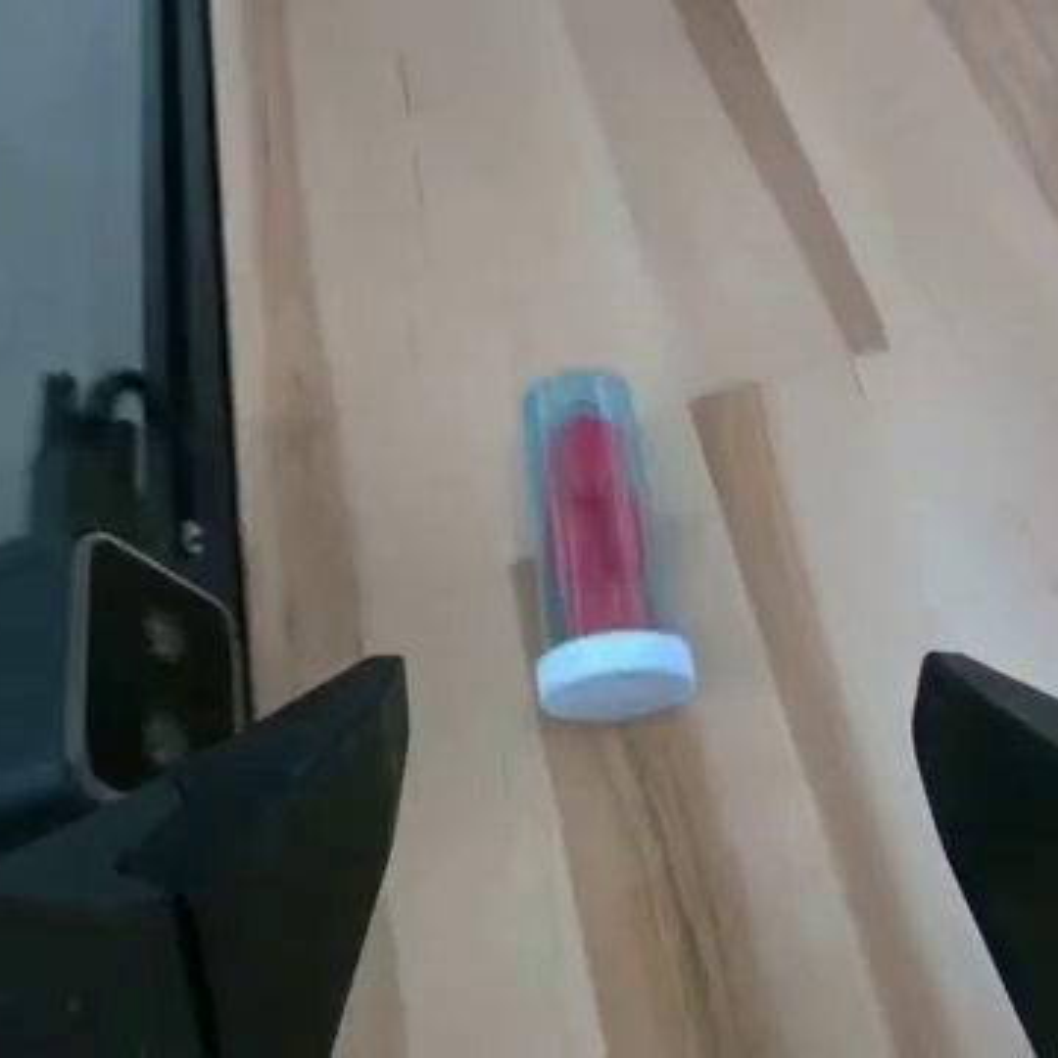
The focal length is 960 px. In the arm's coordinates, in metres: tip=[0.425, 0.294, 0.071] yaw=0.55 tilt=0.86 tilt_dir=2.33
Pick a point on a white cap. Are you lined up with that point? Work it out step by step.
White cap: at (612, 674)
Where the gripper would land, going straight down: (725, 811)
Error right in the picture ≈ -0.015 m
Error up in the picture ≈ 0.017 m
Picture right, in the arm's axes = (cos(yaw), sin(yaw)) = (cos(0.55), sin(0.55)) = (0.853, 0.523)
Picture up, in the arm's axes = (-sin(yaw), cos(yaw)) = (-0.523, 0.853)
Move = error right × picture right + error up × picture up = -0.015 × (0.853, 0.523) + 0.017 × (-0.523, 0.853) = (-0.022, 0.007) m
Target = tip + move = (0.425, 0.294) + (-0.022, 0.007) = (0.403, 0.301) m
Distance to move = √((-0.022)² + 0.007²) = 0.023 m
Lined up (within 0.02 m)? 0.023 ≥ 0.02, so no
